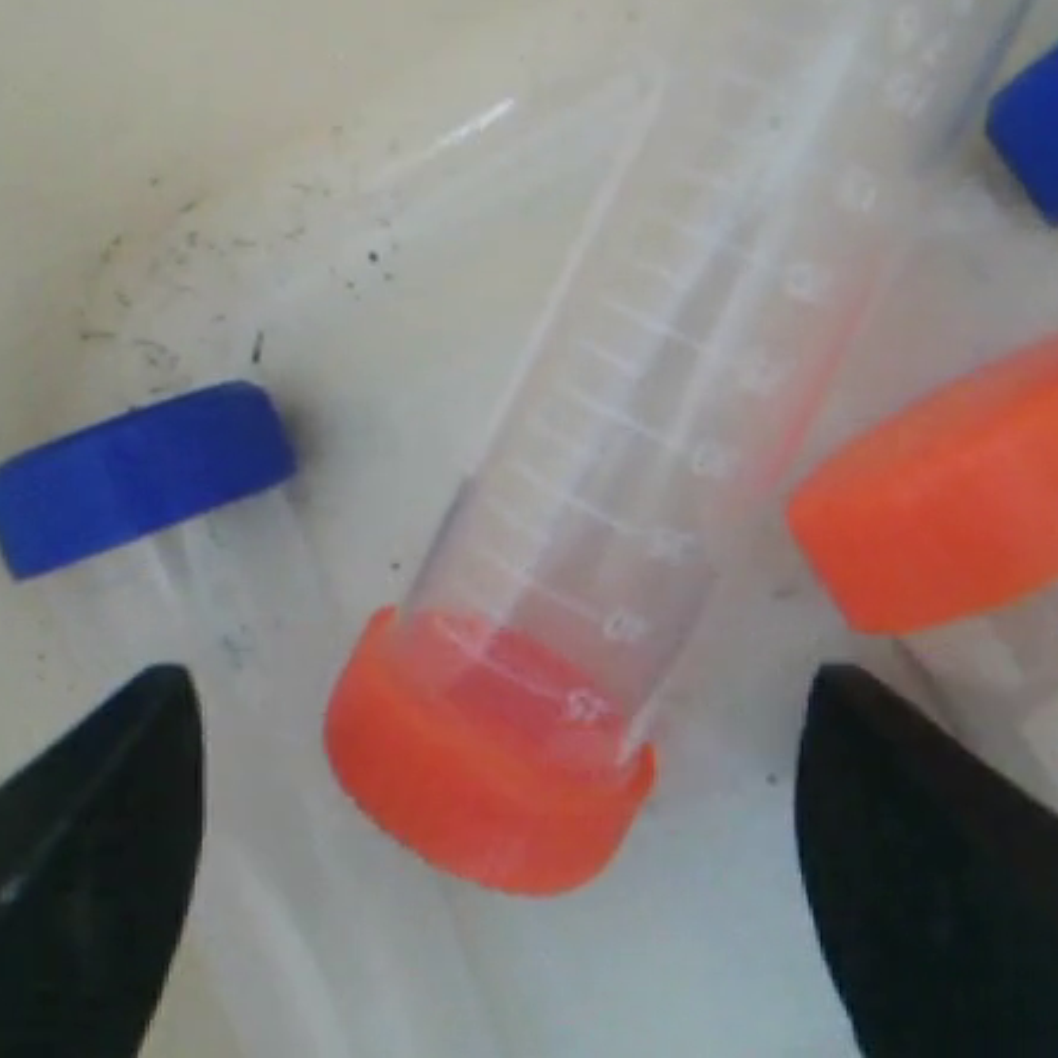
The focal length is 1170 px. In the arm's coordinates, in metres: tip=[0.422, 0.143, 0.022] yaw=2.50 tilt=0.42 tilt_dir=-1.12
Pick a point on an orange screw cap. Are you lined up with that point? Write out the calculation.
Orange screw cap: pixel (490, 776)
Where the gripper would land: (509, 748)
Gap right in the image ≈ 0.001 m
Gap up in the image ≈ 0.002 m
Image right, in the arm's axes = (cos(yaw), sin(yaw)) = (cos(2.50), sin(2.50)) = (-0.801, 0.598)
Image up, in the arm's axes = (-sin(yaw), cos(yaw)) = (-0.598, -0.801)
Move = gap right × image right + gap up × image up = 0.001 × (-0.801, 0.598) + 0.002 × (-0.598, -0.801) = (-0.002, -0.001) m
New position = tip + move = (0.422, 0.143) + (-0.002, -0.001) = (0.420, 0.142) m
Length of the move = √((-0.002)² + (-0.001)²) = 0.002 m
Lined up (within 0.02 m)? 0.002 < 0.02, so yes
